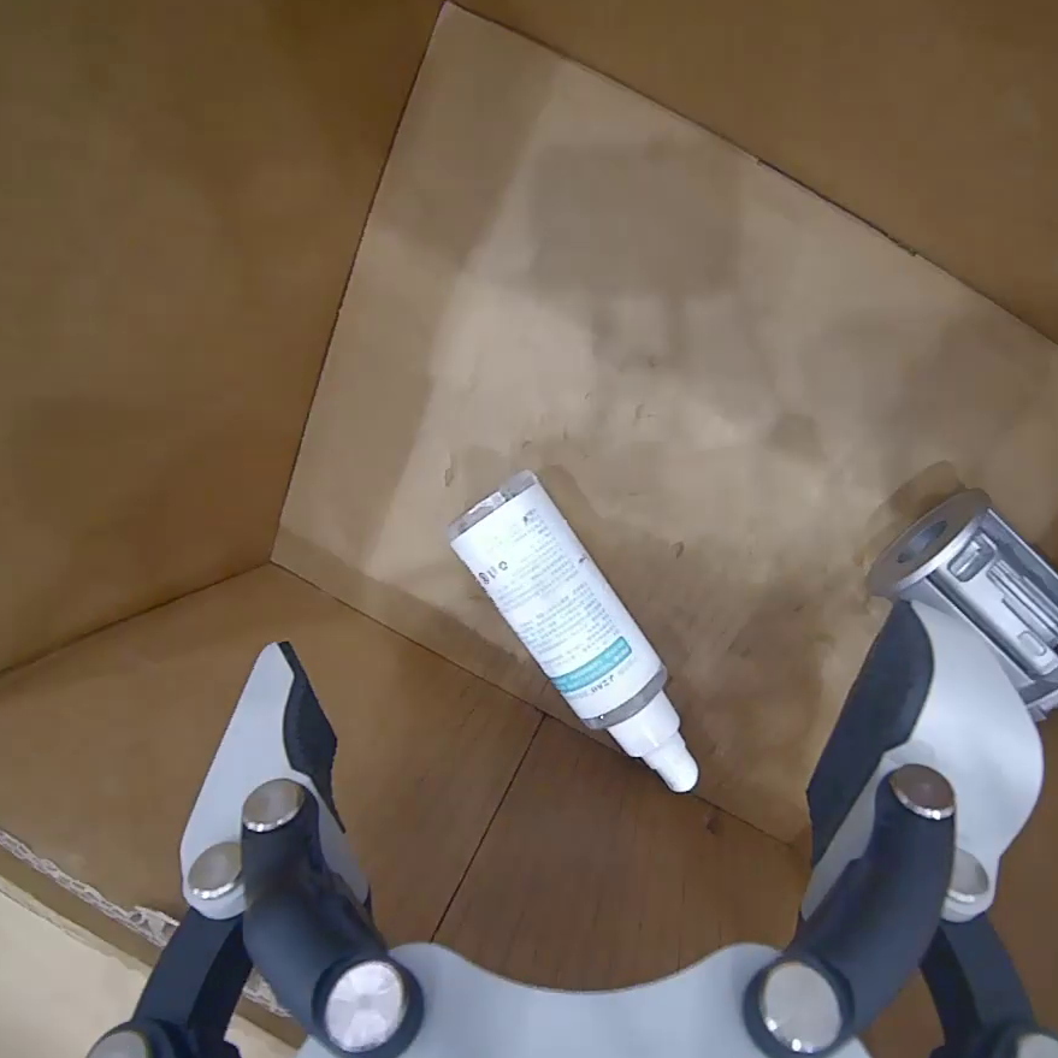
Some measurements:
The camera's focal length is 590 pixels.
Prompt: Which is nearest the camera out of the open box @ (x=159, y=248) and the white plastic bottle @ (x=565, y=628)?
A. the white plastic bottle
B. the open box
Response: B

